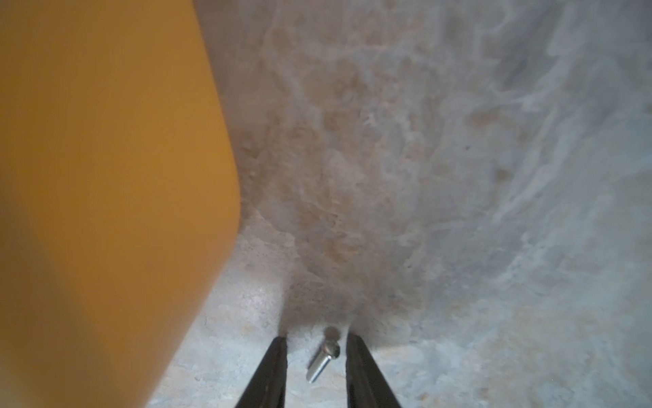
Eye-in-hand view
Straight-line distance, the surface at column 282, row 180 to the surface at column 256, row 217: 0.015 meters.
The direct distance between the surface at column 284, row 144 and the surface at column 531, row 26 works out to 0.070 meters.
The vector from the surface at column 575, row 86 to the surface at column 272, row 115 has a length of 0.083 meters.
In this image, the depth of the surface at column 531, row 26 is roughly 0.058 meters.
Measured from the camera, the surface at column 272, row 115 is 0.068 meters away.
